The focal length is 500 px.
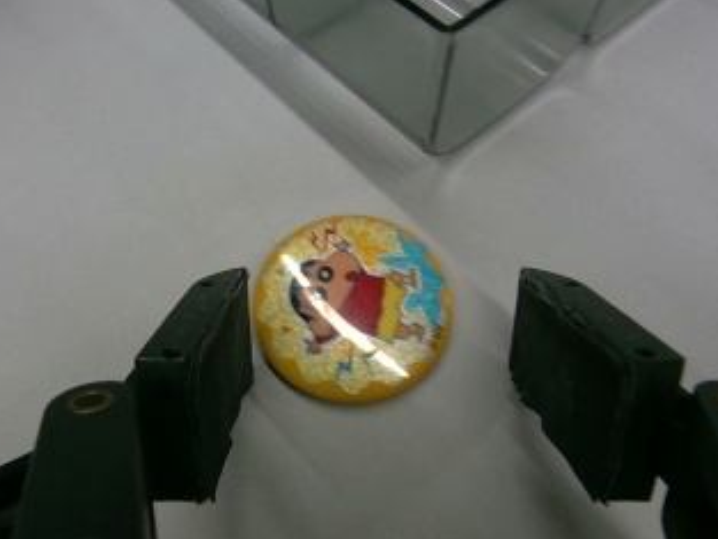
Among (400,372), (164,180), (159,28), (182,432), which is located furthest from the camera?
(159,28)

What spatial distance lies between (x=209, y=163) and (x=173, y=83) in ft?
0.111

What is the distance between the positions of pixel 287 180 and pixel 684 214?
99 millimetres

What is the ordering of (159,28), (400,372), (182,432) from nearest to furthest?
(182,432), (400,372), (159,28)

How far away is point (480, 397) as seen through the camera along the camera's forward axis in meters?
0.105

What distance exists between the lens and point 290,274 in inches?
4.37

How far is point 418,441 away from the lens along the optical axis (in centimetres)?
10.1

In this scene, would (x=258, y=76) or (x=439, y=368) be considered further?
(x=258, y=76)

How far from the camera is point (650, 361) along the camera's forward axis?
6.1 cm

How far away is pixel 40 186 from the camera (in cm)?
12.9

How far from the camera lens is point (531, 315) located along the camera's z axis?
85mm

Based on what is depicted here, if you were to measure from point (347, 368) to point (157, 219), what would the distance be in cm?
6.3

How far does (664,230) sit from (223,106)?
0.394 feet

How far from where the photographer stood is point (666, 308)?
114mm

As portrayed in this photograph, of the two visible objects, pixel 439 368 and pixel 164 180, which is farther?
pixel 164 180

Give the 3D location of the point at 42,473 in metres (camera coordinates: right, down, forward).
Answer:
(-0.032, 0.021, 0.049)

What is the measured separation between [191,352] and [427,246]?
71mm

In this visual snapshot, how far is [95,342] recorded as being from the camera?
0.110m

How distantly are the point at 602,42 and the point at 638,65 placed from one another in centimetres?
1.3

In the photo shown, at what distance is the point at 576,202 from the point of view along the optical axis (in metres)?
0.127

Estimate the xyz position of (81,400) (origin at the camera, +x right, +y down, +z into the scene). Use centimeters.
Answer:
(-3.5, 1.6, 6.1)

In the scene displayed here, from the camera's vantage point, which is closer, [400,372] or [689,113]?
[400,372]

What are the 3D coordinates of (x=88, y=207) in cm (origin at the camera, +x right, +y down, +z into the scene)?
(-7.0, -1.6, 12.7)
